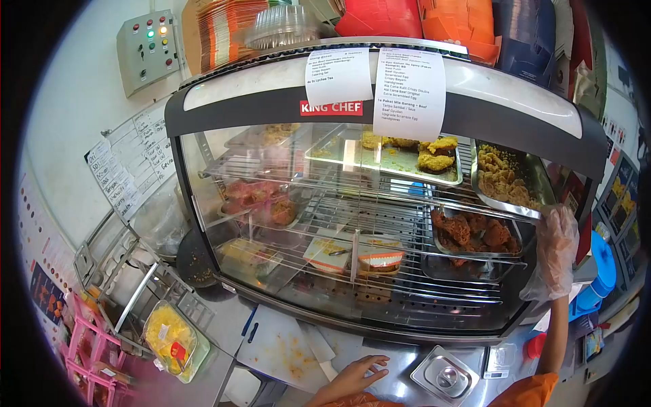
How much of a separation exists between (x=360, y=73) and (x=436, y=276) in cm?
49.5

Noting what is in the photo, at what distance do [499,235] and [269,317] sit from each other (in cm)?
67.3

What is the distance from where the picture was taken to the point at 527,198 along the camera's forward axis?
25.4 centimetres

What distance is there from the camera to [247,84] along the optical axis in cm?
25.1

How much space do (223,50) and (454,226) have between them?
556mm

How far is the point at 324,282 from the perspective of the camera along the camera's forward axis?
561mm

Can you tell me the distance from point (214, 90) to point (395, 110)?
29.8 cm

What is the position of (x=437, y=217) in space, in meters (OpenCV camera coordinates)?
(0.214, 0.028, 0.414)

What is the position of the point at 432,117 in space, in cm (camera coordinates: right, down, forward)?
(10.4, -9.6, 19.7)

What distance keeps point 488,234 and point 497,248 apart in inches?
1.58

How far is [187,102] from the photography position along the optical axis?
0.294 metres

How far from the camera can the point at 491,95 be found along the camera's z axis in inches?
6.52

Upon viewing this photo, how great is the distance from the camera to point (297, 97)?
0.238 metres

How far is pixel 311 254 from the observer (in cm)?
49.9

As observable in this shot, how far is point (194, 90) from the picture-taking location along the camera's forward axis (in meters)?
0.290

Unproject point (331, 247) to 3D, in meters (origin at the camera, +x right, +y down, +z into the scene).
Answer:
(-0.017, 0.108, 0.518)

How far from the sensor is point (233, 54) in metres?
0.242
